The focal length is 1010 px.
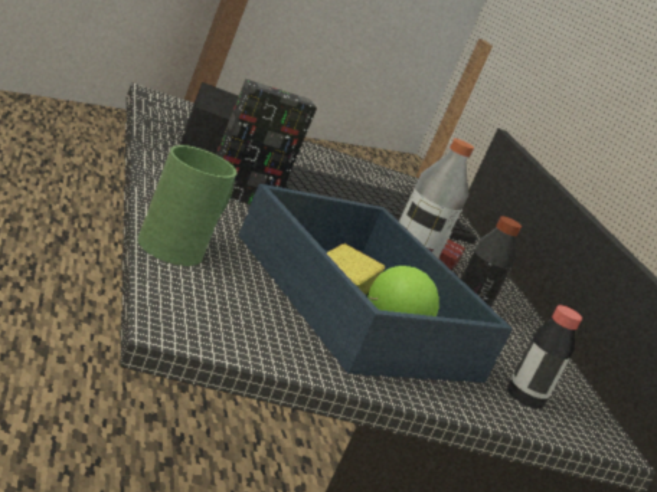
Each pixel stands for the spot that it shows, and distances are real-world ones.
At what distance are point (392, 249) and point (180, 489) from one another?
3.465 feet

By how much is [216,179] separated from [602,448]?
528 millimetres

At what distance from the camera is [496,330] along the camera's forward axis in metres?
1.14

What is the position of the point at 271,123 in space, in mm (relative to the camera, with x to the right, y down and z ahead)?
(-77, -166, 1354)

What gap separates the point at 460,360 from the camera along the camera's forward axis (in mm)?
1135

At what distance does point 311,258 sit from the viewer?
1144mm

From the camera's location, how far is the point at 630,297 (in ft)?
4.46

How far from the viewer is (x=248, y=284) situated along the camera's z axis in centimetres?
116.7

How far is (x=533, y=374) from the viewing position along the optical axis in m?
1.15

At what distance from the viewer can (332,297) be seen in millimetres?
1103

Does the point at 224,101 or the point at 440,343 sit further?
the point at 224,101

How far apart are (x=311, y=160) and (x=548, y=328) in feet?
2.23

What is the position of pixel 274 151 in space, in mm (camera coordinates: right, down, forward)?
(-74, -129, 1375)

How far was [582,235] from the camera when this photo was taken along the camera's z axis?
4.956ft

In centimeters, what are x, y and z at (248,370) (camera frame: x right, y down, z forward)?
(-7.8, 12.1, 98.8)

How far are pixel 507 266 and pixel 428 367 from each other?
262 mm

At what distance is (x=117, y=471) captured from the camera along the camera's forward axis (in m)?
2.14

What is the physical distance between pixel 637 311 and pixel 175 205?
0.64 m

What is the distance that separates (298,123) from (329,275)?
325 millimetres
